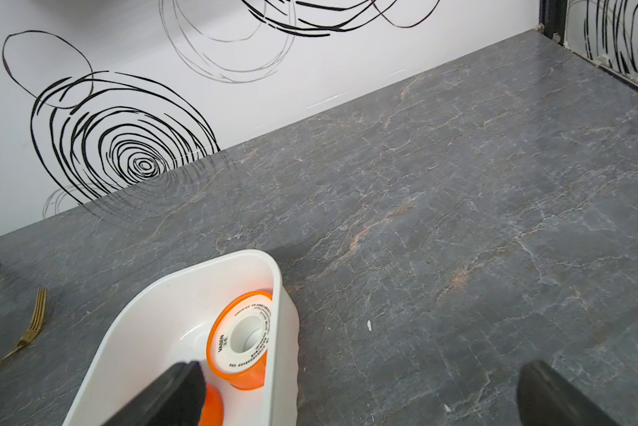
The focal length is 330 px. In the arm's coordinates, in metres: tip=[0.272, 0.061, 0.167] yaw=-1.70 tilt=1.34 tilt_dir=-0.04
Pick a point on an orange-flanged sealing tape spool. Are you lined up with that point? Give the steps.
Orange-flanged sealing tape spool: at (238, 339)
Going straight down, the gripper lands: below the picture
Error right in the picture ≈ -0.162 m
Error up in the picture ≈ 0.098 m
Picture right, in the arm's axes = (cos(yaw), sin(yaw)) = (cos(-1.70), sin(-1.70)) = (-0.129, -0.992)
Picture up, in the arm's axes = (-sin(yaw), cos(yaw)) = (0.992, -0.129)
Move = error right × picture right + error up × picture up = -0.162 × (-0.129, -0.992) + 0.098 × (0.992, -0.129) = (0.118, 0.148) m
Target = tip + move = (0.272, 0.061) + (0.118, 0.148) = (0.390, 0.209) m
Length of the move = √(0.118² + 0.148²) = 0.189 m
Lined up (within 0.02 m)? 0.189 ≥ 0.02, so no
